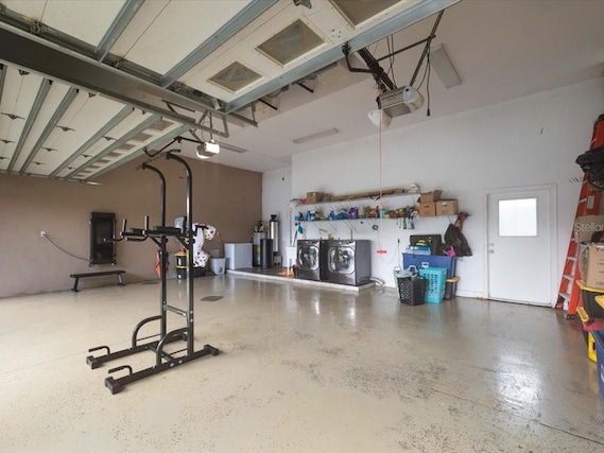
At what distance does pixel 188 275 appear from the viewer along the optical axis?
8.78ft

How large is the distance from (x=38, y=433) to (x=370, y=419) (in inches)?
80.2

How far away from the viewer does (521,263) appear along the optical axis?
4.84 metres

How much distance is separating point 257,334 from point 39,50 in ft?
10.3

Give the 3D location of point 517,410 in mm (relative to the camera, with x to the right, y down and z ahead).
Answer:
(1427, 1221, 1978)

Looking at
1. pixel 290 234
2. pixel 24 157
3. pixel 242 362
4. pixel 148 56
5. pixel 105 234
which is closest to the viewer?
pixel 148 56

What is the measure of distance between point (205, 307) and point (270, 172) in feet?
20.6

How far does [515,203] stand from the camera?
16.2 ft

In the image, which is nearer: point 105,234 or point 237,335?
point 237,335

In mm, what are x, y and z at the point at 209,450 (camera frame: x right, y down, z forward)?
(-511, 1233, 1556)

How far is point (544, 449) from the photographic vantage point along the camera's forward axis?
1626 mm

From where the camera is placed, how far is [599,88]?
4294 mm

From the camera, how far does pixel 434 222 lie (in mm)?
5636

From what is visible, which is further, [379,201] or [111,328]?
[379,201]

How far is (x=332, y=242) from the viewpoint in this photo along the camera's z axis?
640 centimetres

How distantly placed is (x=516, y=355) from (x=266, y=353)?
2383 mm

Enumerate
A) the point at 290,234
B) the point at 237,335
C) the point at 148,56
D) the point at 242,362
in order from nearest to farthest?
the point at 148,56
the point at 242,362
the point at 237,335
the point at 290,234

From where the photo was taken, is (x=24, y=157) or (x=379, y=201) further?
(x=379, y=201)

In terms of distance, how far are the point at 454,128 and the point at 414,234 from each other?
2.11 metres

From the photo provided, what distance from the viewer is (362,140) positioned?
6.71m

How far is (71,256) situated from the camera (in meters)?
6.12

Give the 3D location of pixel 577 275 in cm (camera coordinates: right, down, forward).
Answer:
(366, 65, 400)

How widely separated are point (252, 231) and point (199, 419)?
26.5 ft
